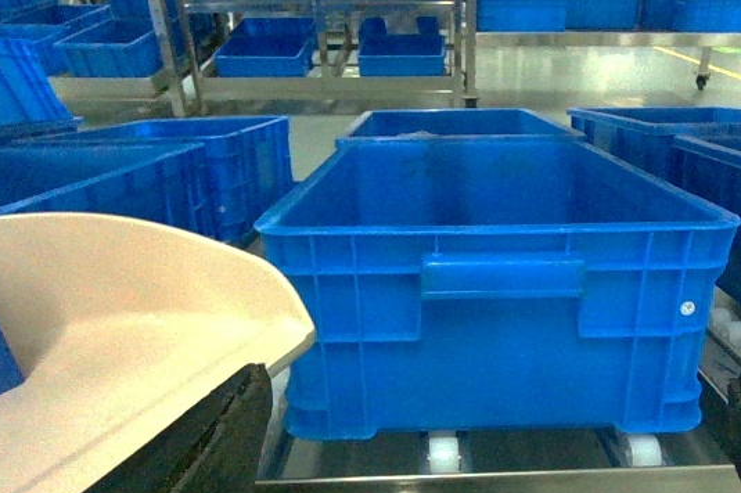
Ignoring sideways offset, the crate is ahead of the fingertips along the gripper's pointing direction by 22cm.
